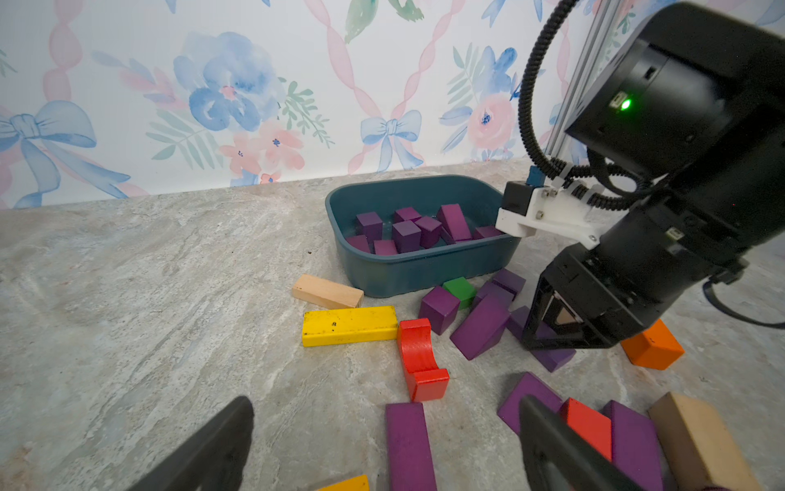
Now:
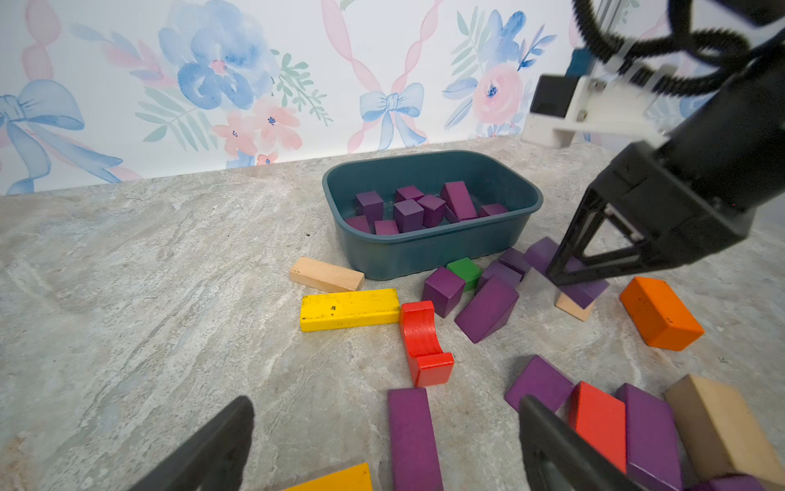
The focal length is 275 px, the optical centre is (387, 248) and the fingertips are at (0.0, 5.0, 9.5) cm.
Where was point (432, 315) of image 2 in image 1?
[428, 332]
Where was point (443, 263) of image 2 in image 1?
[440, 282]
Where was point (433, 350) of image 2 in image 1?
[429, 366]
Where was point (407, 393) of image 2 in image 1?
[405, 407]
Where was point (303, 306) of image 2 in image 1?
[304, 322]
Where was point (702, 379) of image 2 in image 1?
[682, 397]
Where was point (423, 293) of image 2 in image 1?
[420, 311]
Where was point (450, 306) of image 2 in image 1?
[446, 323]
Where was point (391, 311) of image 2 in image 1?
[389, 327]
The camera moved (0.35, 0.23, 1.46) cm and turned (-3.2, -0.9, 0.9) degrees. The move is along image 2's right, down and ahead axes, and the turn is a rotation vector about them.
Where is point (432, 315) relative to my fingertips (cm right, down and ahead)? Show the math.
Match in image 1: (428, 332)
Lens distortion: small
Corrected for the turn = (428, 332) rotated by (3.2, 0.9, -0.9) degrees = (433, 315)
Disparity in x = 433 − 432 = 1 px, too small to triangulate
Depth ≈ 23.9 cm
Right of the camera ≈ 3.9 cm
Down from the camera ≈ 5.4 cm
Offset = (right, down, depth) − fingertips = (3.9, 5.4, 23.9) − (0.0, 5.0, 9.5) = (3.9, 0.4, 14.4) cm
Would the fingertips close on that exact spot? no
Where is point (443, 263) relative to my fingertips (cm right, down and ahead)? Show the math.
Match in image 1: (440, 282)
Lens distortion: small
Corrected for the turn = (440, 282) rotated by (3.2, 0.9, -0.9) degrees = (445, 266)
Disparity in y = 266 − 263 = 3 px, too small to triangulate
Depth ≈ 30.6 cm
Right of the camera ≈ 6.3 cm
Down from the camera ≈ 1.5 cm
Offset = (right, down, depth) − fingertips = (6.3, 1.5, 30.6) − (0.0, 5.0, 9.5) = (6.3, -3.5, 21.1) cm
Would the fingertips close on that exact spot? no
